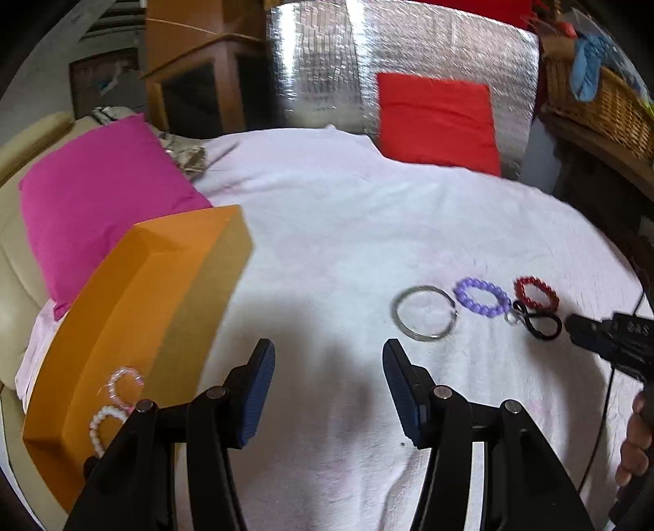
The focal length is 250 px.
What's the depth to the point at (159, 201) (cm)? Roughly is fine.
37 cm.
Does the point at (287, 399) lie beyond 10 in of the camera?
Nope.
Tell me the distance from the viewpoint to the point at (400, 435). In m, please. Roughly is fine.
0.15 m.
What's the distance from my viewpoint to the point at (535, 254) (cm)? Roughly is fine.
27 cm.
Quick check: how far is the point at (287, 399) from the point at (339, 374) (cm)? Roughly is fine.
5 cm.
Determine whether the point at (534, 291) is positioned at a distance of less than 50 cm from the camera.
Yep.
